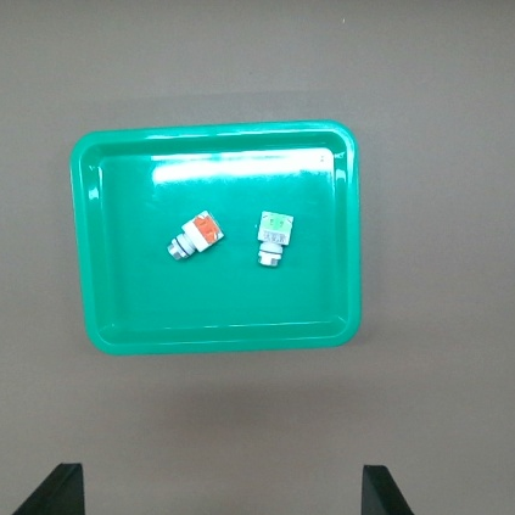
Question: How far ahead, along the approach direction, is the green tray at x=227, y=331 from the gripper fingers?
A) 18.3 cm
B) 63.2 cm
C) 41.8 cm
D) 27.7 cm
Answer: C

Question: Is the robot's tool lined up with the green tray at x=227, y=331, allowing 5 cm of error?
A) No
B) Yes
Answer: B

